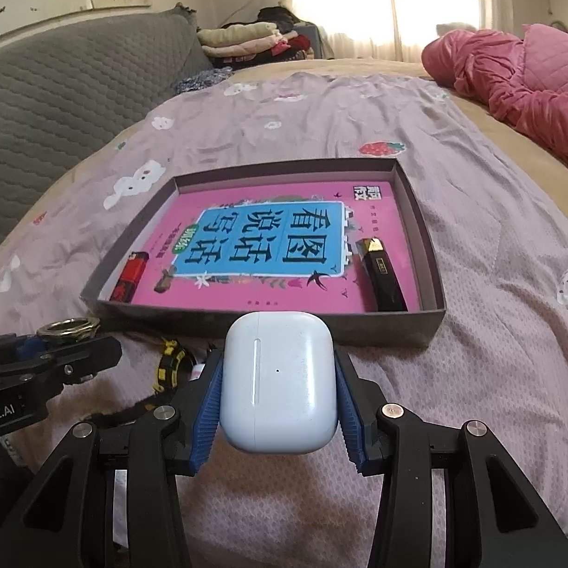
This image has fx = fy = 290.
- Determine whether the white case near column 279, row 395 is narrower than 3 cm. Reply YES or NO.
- NO
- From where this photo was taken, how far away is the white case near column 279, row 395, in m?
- Somewhere near 0.093 m.
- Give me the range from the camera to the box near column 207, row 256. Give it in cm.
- Roughly 27.3 cm from the viewpoint.
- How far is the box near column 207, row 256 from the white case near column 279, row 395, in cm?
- My estimate is 20.4 cm.
